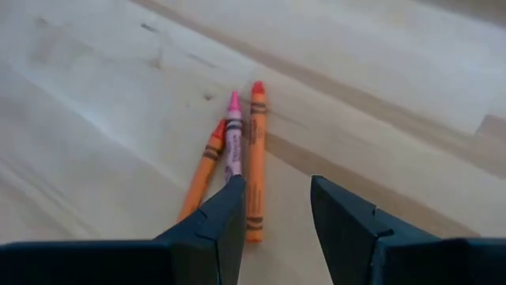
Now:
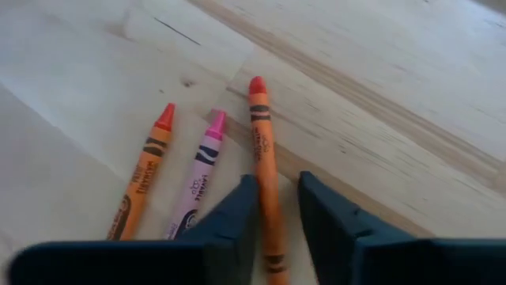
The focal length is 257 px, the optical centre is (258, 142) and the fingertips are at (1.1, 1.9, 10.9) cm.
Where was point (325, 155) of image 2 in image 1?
[319, 144]
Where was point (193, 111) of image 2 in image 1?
[212, 118]
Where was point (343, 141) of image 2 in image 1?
[334, 131]
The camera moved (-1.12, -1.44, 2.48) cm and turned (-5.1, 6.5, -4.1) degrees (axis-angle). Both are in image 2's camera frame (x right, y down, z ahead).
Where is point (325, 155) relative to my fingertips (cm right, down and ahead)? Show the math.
Match in image 1: (319, 144)
Lens distortion: small
Without the rotation = (319, 144) rotated by (5.1, -6.5, 4.1) degrees = (290, 125)
Shift in x = 290 - 325 = -35 px
Pixels from centre = 290 - 258 = 32 px
Depth = (focal length * move right - pixels from centre * move ahead) / shift = (257 * (-1.12) - 32 * 2.48) / (-35) = (-287.84 - 79.36) / (-35) = -367.2 / (-35) = 10.5 cm
Right of the camera = (x - centre x) * depth / focal length = (325 - 258) * 10.5 / 257 = 2.7 cm
Down from the camera = (y - centre y) * depth / focal length = (155 - 142) * 10.5 / 257 = 0.5 cm
From the fingertips = (right, down, depth) - fingertips = (2.7, 0.5, 10.5) - (1.1, 1.9, 10.9) = (1.6, -1.4, -0.4) cm
Between the fingers? maybe
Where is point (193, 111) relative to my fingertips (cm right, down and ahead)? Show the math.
Match in image 1: (212, 118)
Lens distortion: small
Without the rotation = (212, 118) rotated by (5.1, -6.5, 4.1) degrees = (183, 89)
Shift in y = 89 - 111 = -22 px
Pixels from centre = 89 - 142 = -53 px
Depth = (focal length * move down - pixels from centre * move ahead) / shift = (257 * (-1.44) - (-53) * 2.48) / (-22) = (-370.08 - (-131.44)) / (-22) = -238.64 / (-22) = 10.8 cm
Right of the camera = (x - centre x) * depth / focal length = (193 - 258) * 10.8 / 257 = -2.7 cm
Down from the camera = (y - centre y) * depth / focal length = (111 - 142) * 10.8 / 257 = -1.3 cm
From the fingertips = (right, down, depth) - fingertips = (-2.7, -1.3, 10.8) - (1.1, 1.9, 10.9) = (-3.8, -3.2, -0.1) cm
Between the fingers? no
